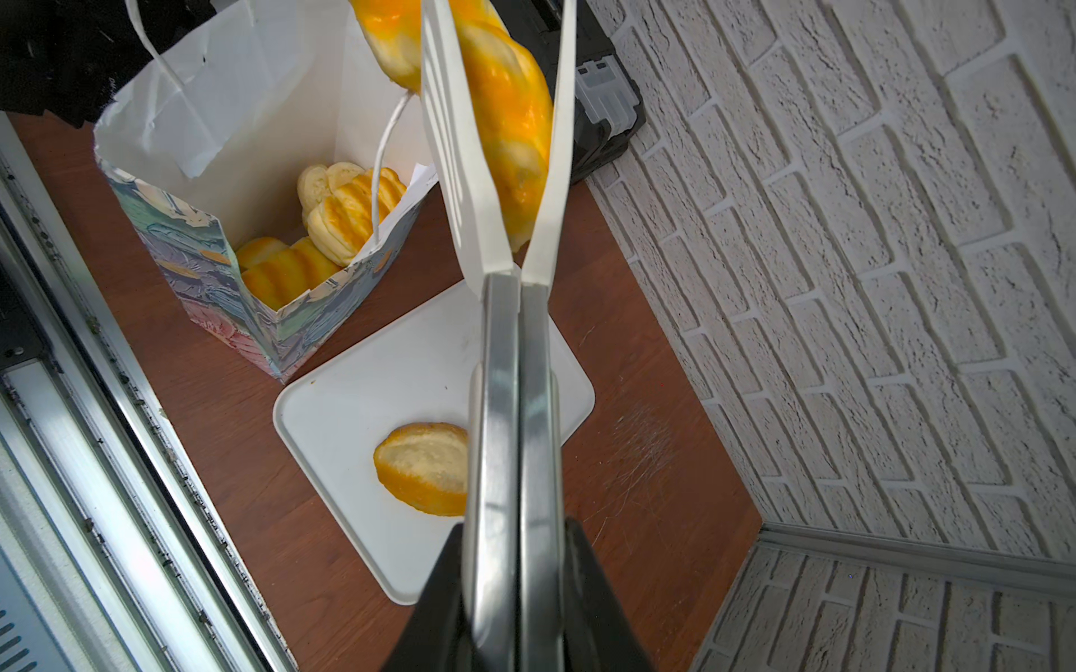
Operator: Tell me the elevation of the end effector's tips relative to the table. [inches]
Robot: Approx. 15.5 inches
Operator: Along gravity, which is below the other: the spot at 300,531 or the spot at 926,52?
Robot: The spot at 300,531
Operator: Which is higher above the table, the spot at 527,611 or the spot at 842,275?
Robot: The spot at 527,611
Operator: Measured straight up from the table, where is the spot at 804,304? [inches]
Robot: Approx. 9.3 inches
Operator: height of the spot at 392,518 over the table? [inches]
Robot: Approx. 0.0 inches
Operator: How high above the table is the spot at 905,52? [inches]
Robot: Approx. 16.6 inches
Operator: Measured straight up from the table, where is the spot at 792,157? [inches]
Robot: Approx. 11.8 inches
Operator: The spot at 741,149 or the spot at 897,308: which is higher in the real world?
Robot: The spot at 897,308
